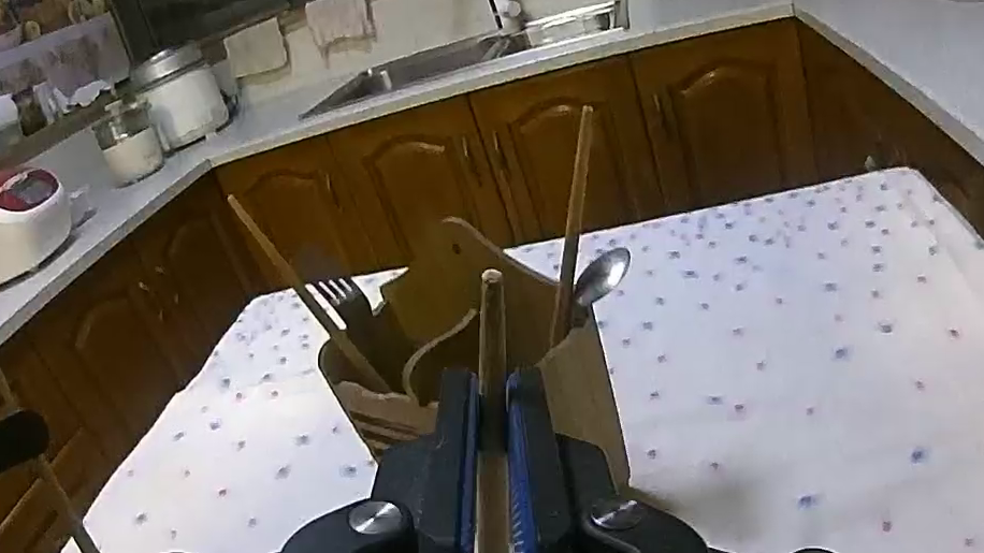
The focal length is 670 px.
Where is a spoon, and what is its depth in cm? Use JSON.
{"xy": [604, 275], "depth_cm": 30.2}
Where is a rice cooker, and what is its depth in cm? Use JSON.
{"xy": [0, 227], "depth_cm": 104.5}
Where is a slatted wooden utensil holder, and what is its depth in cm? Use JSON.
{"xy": [430, 304], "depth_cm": 38.0}
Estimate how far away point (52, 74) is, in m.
1.83
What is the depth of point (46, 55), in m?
1.81
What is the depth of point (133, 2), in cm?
216.5
